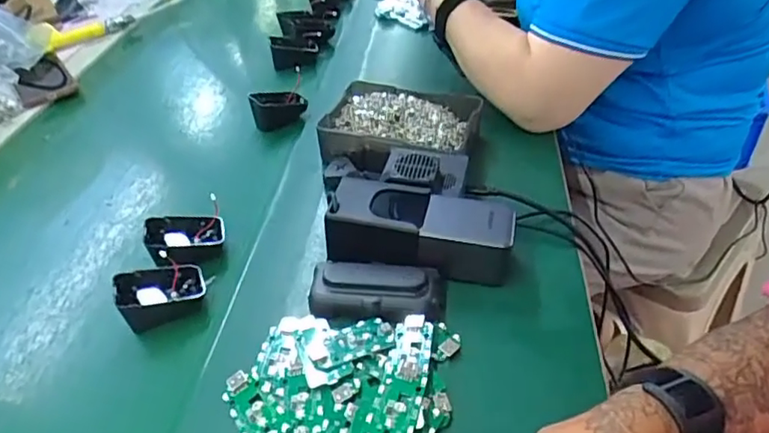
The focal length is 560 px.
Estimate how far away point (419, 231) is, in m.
0.46
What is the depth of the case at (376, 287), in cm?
45.9
